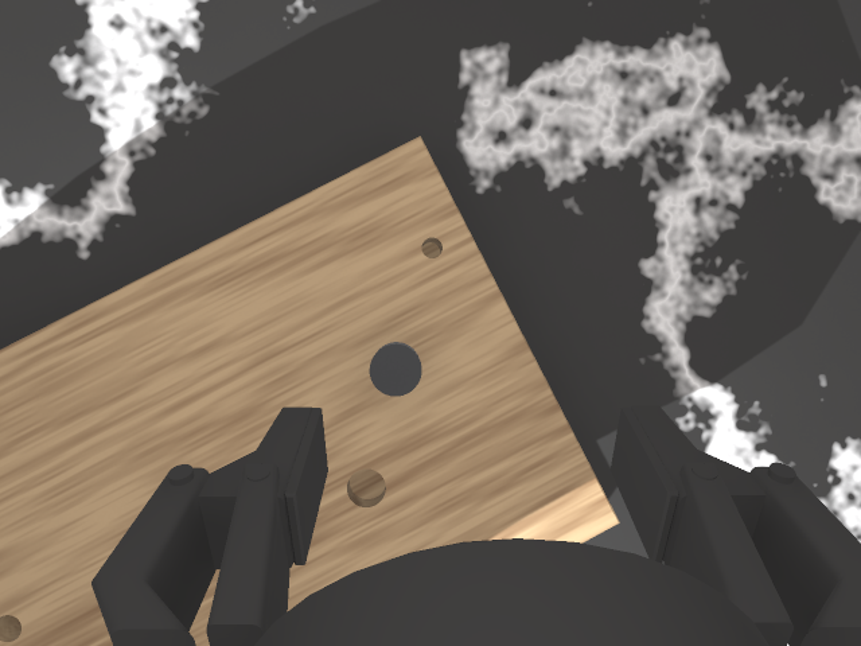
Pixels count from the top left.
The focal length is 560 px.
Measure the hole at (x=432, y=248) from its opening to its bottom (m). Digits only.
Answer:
0.011
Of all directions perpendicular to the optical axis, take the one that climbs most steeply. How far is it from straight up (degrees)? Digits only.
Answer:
87
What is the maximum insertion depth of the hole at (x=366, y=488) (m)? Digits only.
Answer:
0.008
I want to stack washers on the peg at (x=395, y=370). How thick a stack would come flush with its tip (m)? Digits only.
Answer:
0.013
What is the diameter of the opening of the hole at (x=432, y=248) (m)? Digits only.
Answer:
0.006
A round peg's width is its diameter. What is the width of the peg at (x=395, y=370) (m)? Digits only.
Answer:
0.015
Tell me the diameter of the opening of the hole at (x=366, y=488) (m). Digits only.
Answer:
0.012
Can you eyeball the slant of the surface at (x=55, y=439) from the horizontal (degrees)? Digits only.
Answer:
0
